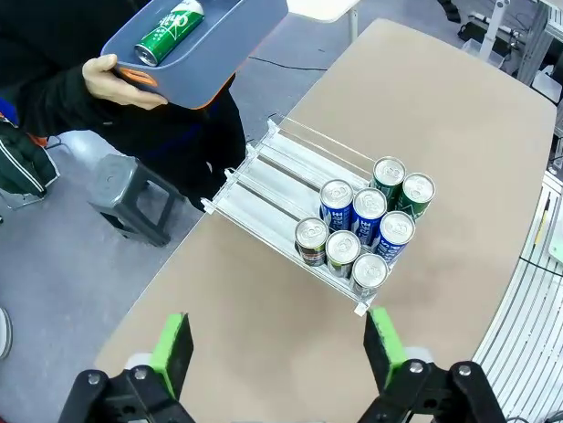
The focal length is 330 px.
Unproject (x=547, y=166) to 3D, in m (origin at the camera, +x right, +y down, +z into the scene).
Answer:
(1.557, -0.264, 1.452)

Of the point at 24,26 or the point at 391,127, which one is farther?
the point at 391,127

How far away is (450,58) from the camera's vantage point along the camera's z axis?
0.745m

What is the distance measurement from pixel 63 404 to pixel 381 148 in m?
2.030

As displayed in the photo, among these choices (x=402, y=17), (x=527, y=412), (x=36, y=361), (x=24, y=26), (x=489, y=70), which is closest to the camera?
(x=24, y=26)

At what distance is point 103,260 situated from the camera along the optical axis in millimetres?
1671

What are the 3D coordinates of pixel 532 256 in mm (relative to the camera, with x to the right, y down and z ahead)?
(630, 111, 648)

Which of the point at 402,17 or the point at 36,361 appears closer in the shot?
the point at 36,361

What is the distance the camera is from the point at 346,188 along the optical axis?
0.496 meters

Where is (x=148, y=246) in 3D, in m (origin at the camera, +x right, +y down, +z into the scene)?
(-0.722, 0.187, 1.674)

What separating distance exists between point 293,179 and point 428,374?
588 millimetres

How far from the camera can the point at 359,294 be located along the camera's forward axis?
0.546 metres

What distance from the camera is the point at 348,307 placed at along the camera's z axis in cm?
56.0

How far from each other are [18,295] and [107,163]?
4.139ft

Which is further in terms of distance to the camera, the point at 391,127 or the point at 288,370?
the point at 391,127

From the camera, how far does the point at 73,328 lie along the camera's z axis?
5.013ft

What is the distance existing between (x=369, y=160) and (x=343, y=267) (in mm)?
278

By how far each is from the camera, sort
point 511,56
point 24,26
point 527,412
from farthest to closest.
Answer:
1. point 511,56
2. point 527,412
3. point 24,26

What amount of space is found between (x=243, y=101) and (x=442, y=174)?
1616 millimetres

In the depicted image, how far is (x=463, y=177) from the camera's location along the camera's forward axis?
0.616 meters

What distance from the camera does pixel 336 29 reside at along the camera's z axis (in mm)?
2155

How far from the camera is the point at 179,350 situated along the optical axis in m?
0.121

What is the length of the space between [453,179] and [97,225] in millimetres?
1878
